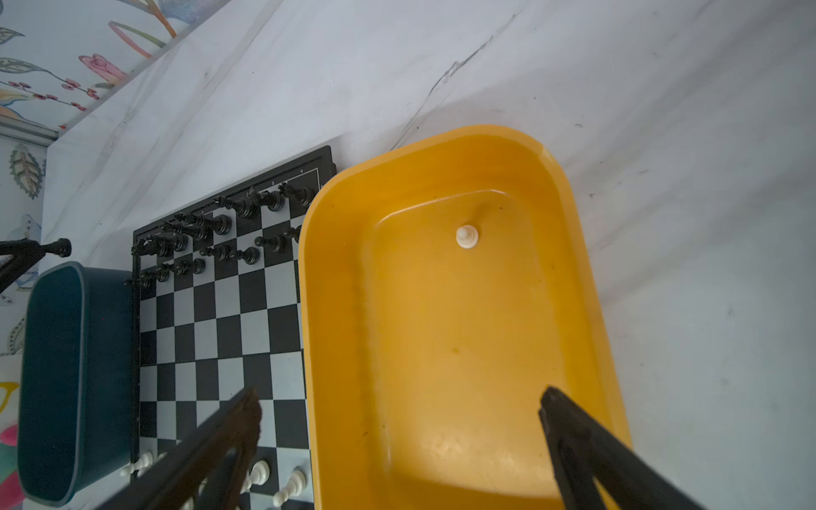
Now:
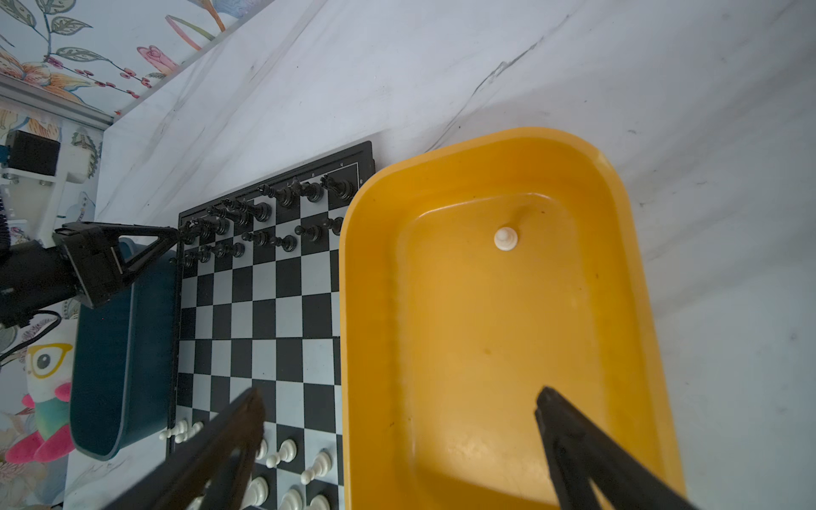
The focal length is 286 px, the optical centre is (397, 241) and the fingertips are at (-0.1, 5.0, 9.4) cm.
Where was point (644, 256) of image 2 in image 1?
[592, 246]
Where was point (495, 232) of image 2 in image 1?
[456, 230]
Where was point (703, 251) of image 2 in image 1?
[647, 238]
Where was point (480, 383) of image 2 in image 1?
[451, 382]
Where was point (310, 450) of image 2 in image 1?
[283, 469]
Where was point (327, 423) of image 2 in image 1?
[300, 439]
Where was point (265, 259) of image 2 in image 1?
[227, 274]
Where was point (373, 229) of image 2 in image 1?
[334, 235]
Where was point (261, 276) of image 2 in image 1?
[223, 292]
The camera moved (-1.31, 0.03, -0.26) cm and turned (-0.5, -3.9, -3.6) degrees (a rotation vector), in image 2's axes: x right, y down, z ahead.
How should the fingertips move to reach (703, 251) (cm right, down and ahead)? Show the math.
Match in image 1: (647, 238)
Lens distortion: small
Without the rotation = (647, 238) rotated by (0.5, 3.9, 3.6) degrees = (683, 253)
Parallax in x = 683 − 703 = -20 px
Pixels from centre = 683 − 397 = 286 px
Depth = (focal length × move right − pixels from centre × move ahead) ÷ parallax = (286 × (-1.31) − 286 × (-0.26)) ÷ (-20) = (-374.66 − (-74.36)) ÷ (-20) = -300.3 ÷ (-20) = 15.0 cm
Right of the camera = (x − centre x) × depth ÷ focal length = (703 − 397) × 15.0 ÷ 286 = 16.0 cm
Down from the camera = (y − centre y) × depth ÷ focal length = (251 − 241) × 15.0 ÷ 286 = 0.5 cm
Offset = (right, down, depth) − fingertips = (16.0, 0.5, 15.0) − (-0.1, 5.0, 9.4) = (16.1, -4.5, 5.6) cm
Between the fingers? no
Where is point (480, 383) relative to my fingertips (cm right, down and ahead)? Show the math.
Match in image 1: (451, 382)
Lens distortion: small
Without the rotation = (451, 382) rotated by (0.5, 3.9, 3.6) degrees = (462, 385)
Parallax in x = 462 − 480 = -18 px
Pixels from centre = 462 − 397 = 65 px
Depth = (focal length × move right − pixels from centre × move ahead) ÷ parallax = (286 × (-1.31) − 65 × (-0.26)) ÷ (-18) = (-374.66 − (-16.9)) ÷ (-18) = -357.76 ÷ (-18) = 19.9 cm
Right of the camera ≈ 5.8 cm
Down from the camera ≈ 9.3 cm
Offset = (right, down, depth) − fingertips = (5.8, 9.3, 19.9) − (-0.1, 5.0, 9.4) = (5.9, 4.3, 10.5) cm
Between the fingers? no
